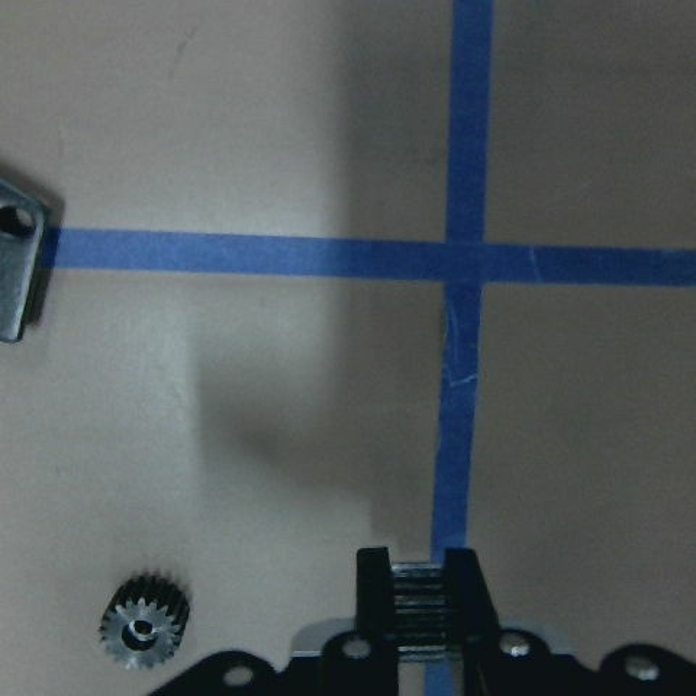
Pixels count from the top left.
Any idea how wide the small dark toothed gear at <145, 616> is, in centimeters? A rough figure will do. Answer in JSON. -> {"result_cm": 2}
